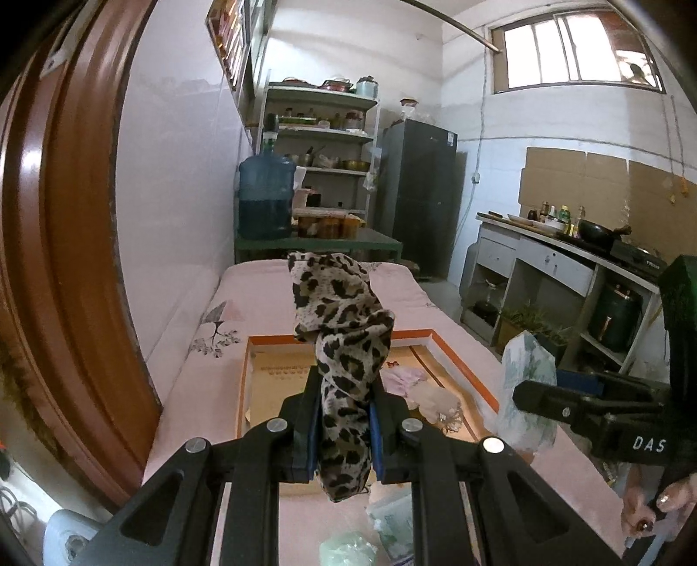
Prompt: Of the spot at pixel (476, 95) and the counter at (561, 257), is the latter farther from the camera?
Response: No

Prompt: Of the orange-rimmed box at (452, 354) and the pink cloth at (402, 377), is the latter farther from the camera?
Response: No

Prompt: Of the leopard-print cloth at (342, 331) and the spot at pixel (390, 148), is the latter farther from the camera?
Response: Yes

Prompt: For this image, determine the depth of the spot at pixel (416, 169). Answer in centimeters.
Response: Roughly 205.4cm

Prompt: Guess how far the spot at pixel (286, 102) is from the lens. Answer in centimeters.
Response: Roughly 192.3cm

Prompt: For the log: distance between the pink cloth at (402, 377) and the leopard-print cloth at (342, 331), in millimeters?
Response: Roughly 236mm

